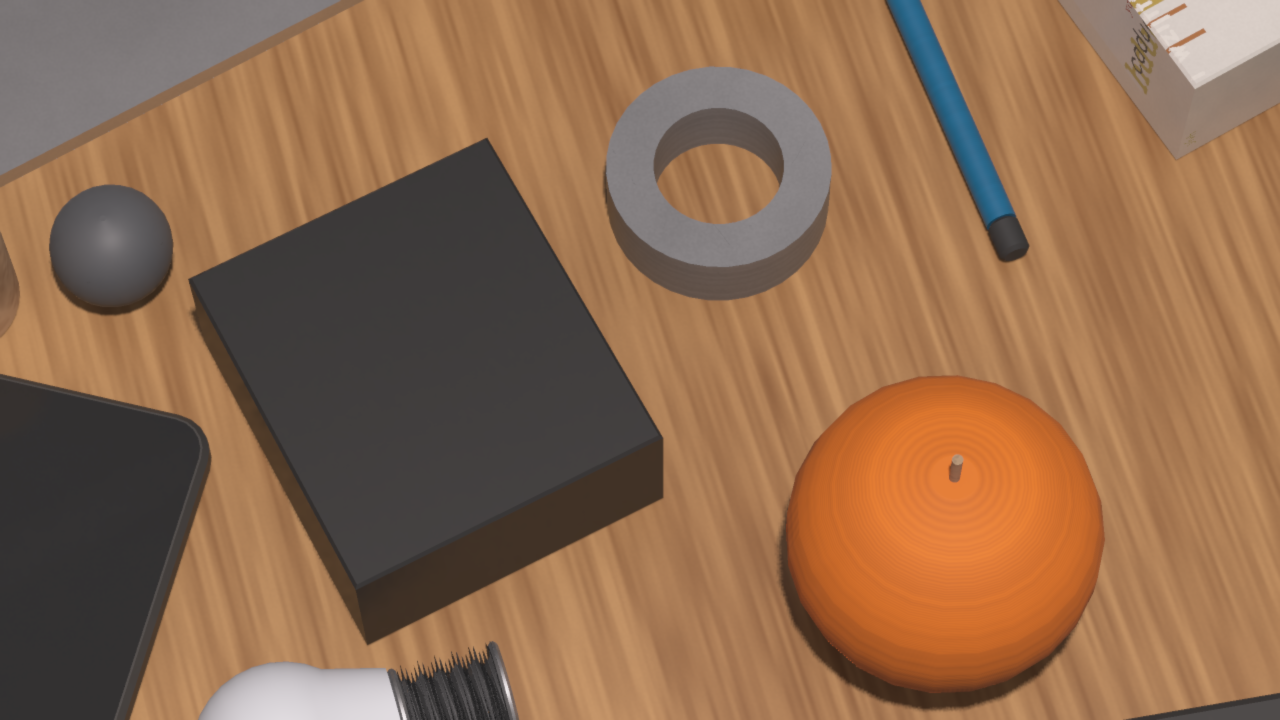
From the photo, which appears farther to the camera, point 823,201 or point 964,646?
point 823,201

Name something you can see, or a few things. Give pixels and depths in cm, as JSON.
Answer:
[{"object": "ball", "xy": [111, 245], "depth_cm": 90.0}]

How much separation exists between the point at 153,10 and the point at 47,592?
0.160m

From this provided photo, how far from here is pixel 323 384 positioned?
87.4 centimetres

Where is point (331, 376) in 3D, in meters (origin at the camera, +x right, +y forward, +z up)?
(-0.072, 0.875, -0.004)

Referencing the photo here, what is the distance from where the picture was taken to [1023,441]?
0.840 metres

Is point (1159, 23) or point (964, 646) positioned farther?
point (1159, 23)

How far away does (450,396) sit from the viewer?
0.873 metres

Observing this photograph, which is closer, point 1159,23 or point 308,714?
point 308,714

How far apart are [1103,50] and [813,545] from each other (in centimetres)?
17.6

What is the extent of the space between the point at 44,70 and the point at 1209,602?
318 mm

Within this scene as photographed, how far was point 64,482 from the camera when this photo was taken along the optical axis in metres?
0.897

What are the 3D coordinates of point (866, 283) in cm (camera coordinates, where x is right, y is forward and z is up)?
(5.6, 92.6, 1.9)

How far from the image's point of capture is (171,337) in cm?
92.2

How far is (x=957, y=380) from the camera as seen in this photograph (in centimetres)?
85.5

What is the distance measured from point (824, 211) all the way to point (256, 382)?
14.8 centimetres

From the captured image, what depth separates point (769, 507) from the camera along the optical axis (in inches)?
35.51

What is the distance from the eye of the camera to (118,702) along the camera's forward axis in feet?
2.867
